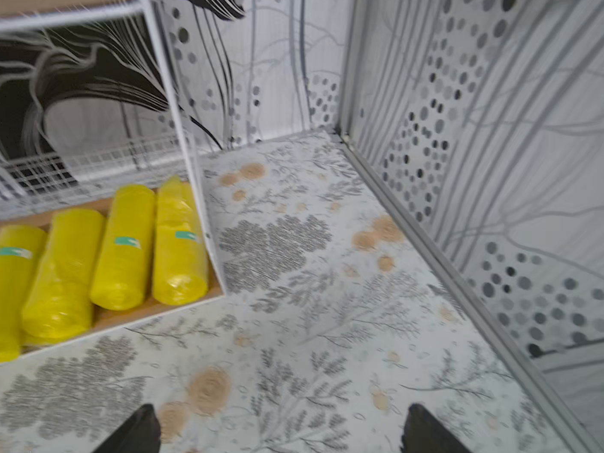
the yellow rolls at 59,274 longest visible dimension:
137 mm
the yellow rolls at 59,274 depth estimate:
277 mm
